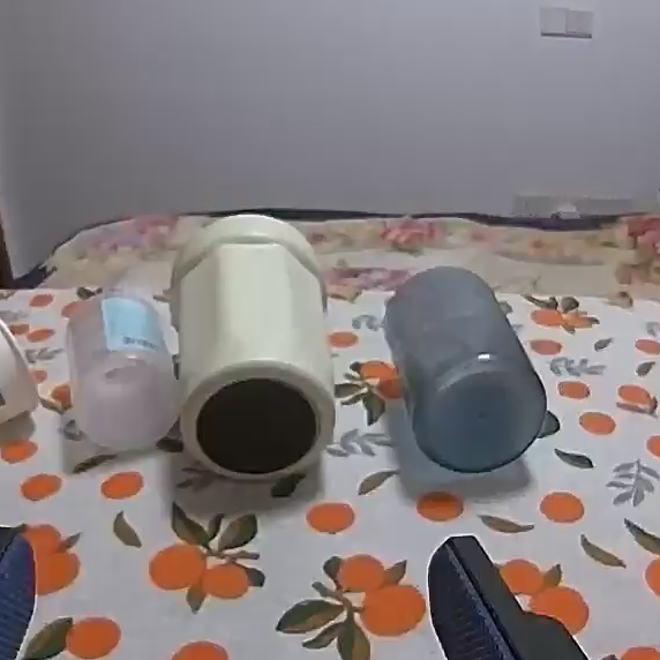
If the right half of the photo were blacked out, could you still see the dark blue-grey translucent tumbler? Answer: No
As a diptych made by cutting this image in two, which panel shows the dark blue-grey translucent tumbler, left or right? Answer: Right
